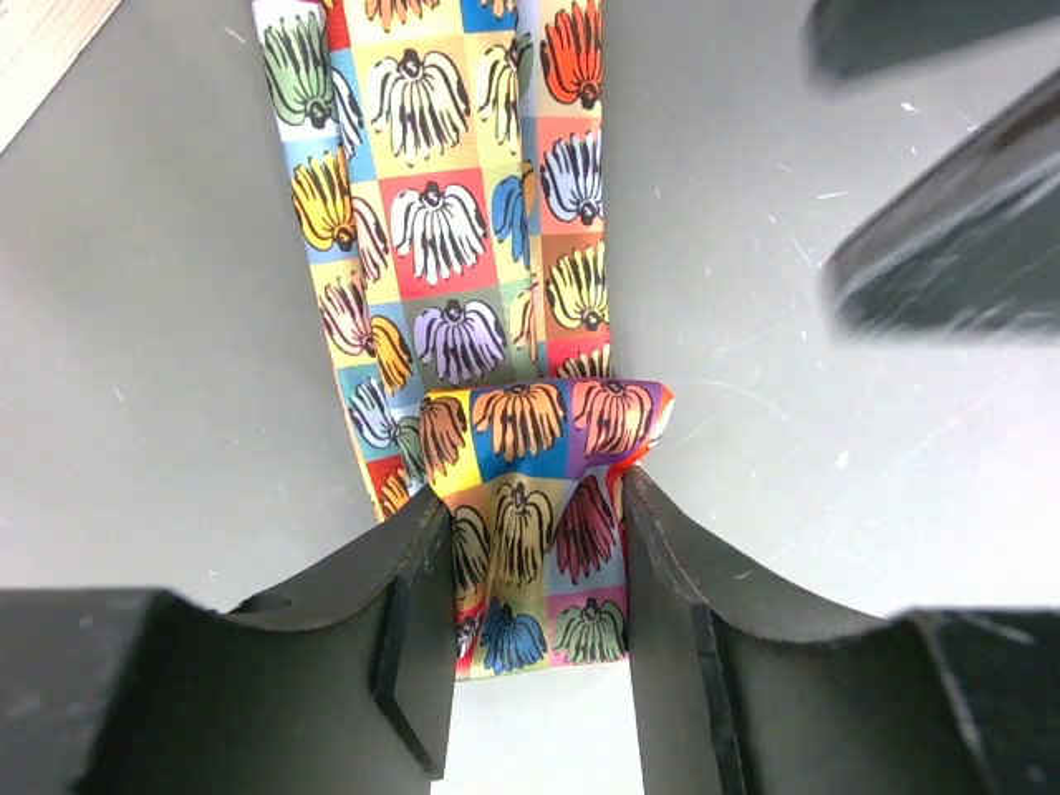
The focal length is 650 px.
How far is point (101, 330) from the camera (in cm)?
13.7
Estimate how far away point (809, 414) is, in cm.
15.5
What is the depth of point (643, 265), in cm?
14.0
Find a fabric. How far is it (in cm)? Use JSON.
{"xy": [439, 120], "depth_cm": 11.5}
